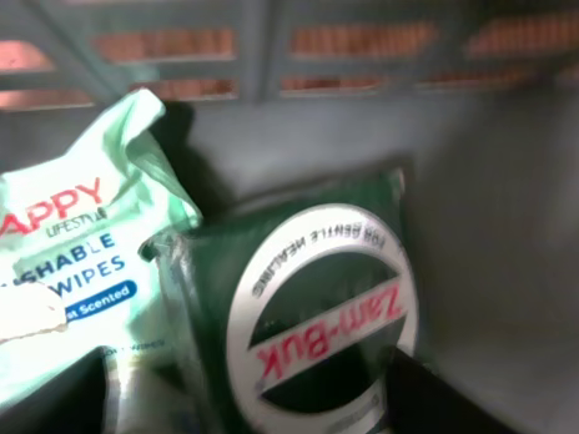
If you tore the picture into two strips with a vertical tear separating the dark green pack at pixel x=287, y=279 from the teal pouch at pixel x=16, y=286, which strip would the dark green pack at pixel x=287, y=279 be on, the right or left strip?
Right
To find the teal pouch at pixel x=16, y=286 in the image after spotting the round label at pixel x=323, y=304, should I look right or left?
Left
